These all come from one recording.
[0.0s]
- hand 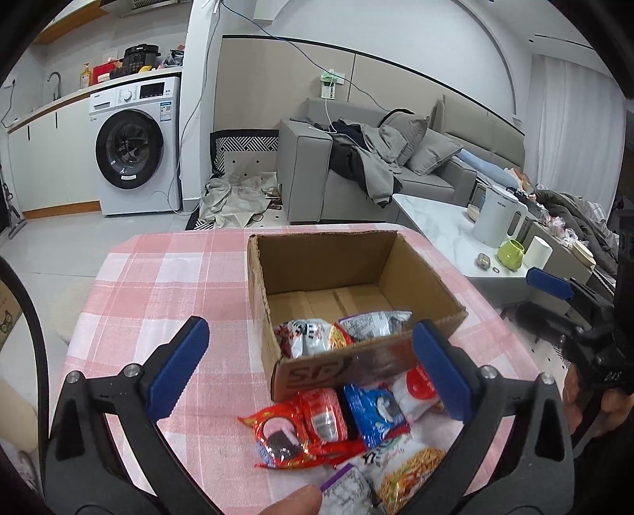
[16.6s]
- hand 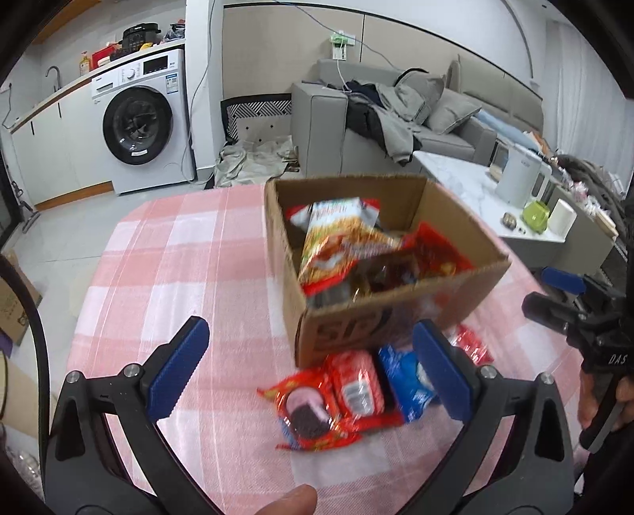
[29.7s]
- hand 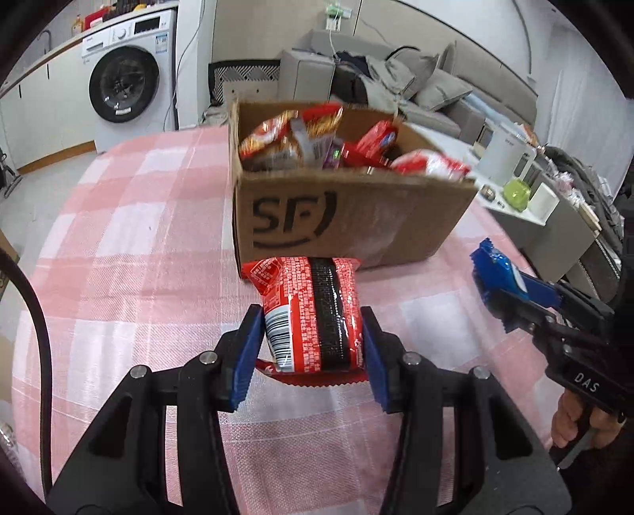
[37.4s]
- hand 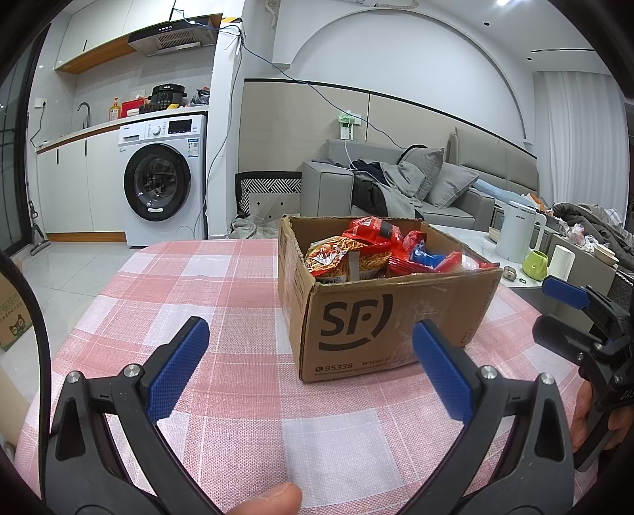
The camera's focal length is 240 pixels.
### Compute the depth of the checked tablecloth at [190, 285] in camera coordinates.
It's roughly 345 mm from the lens.

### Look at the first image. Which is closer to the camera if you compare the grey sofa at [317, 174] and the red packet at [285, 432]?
It looks like the red packet is nearer.

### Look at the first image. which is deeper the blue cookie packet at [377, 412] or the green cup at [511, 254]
The green cup is further.

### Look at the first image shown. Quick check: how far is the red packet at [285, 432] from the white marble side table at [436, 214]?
I get 1146 mm.

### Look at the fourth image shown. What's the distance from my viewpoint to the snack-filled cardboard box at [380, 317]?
Somewhere near 184 mm.

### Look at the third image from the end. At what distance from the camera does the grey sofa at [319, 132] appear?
I'd say 1228 mm.

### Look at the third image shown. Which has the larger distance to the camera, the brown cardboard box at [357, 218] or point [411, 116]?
The farther one is point [411, 116].

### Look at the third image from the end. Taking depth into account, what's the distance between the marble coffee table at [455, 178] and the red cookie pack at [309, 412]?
Around 1052 mm, point to point.

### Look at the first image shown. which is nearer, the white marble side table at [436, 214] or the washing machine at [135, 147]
the white marble side table

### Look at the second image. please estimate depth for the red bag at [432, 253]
The camera is 183 mm from the red bag at [432, 253].

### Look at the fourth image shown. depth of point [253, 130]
Looks like 2013 mm.

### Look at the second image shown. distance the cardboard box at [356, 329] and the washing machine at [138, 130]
Estimated: 1848 mm.

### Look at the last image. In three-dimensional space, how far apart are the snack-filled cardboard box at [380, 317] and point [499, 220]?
Estimated: 1694 mm.

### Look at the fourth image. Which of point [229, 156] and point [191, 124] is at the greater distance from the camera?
That's point [229, 156].

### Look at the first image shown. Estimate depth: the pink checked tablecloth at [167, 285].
It's 342 mm away.

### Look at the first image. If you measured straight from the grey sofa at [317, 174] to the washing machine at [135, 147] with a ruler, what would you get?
Approximately 1292 mm.

